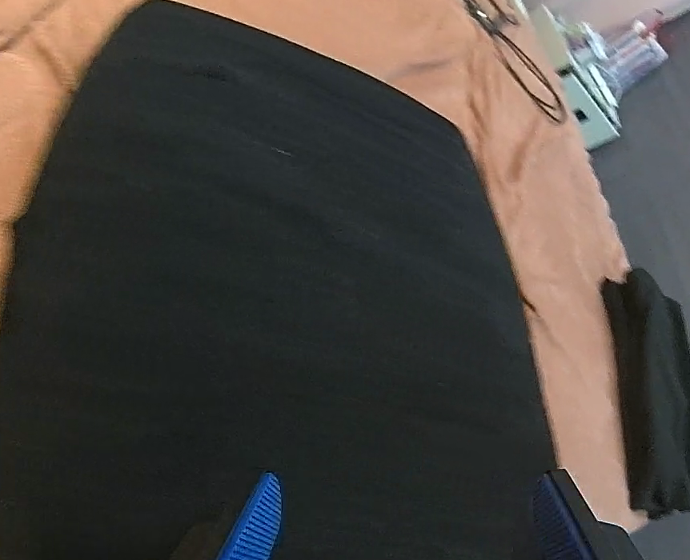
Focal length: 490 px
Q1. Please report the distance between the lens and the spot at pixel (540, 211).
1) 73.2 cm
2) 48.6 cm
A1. 2

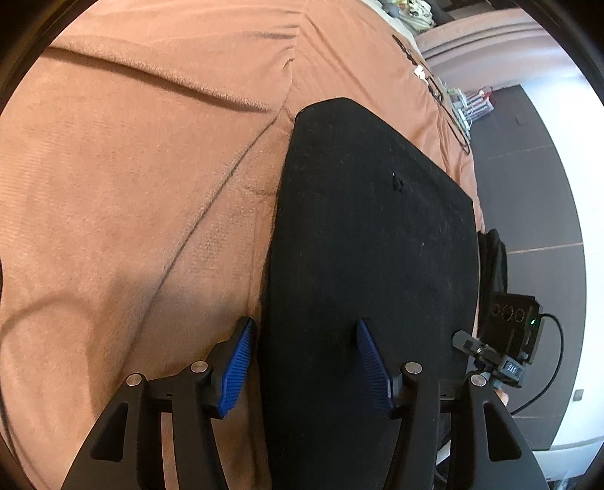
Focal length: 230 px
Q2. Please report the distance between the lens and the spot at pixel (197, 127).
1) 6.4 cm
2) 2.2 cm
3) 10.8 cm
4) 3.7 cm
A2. 3

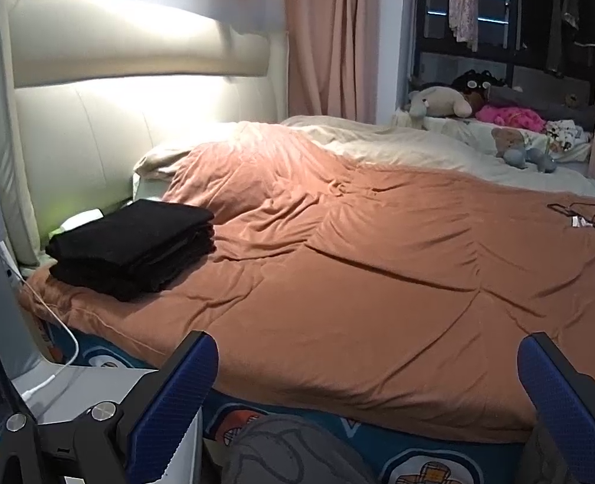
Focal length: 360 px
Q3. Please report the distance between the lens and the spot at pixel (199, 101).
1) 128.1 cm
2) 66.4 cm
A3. 1

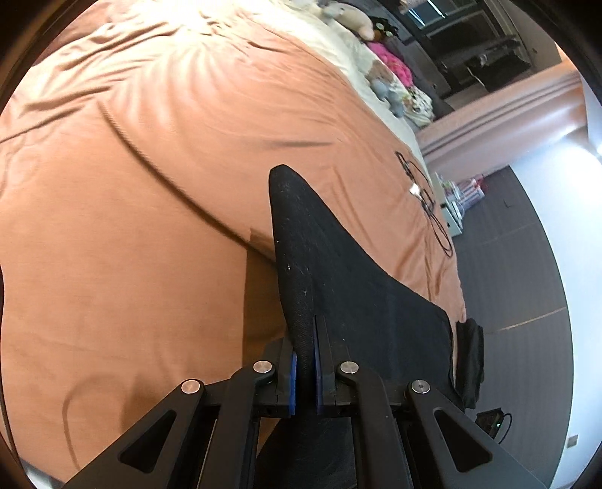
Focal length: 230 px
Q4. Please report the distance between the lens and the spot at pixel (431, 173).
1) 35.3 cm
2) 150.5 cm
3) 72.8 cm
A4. 2

